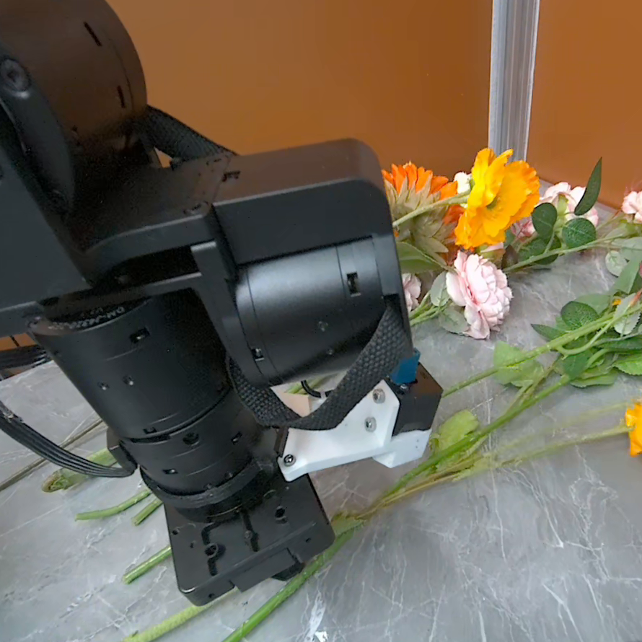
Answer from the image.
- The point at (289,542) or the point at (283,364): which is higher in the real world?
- The one that's higher is the point at (283,364).
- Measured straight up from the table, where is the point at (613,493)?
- The point at (613,493) is 0.0 centimetres above the table.
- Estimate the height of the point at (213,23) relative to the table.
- The point at (213,23) is 22.6 centimetres above the table.
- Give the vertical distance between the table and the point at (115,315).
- Relative to the table, the height of the point at (115,315) is 20.6 centimetres.
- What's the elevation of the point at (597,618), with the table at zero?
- The point at (597,618) is 0.0 centimetres above the table.
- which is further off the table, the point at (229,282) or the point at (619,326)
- The one that's higher is the point at (229,282).
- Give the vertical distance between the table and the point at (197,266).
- Measured up from the table, the point at (197,266) is at 21.5 centimetres.
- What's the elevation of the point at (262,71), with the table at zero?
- Measured up from the table, the point at (262,71) is at 17.8 centimetres.
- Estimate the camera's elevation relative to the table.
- The camera is 28.0 centimetres above the table.
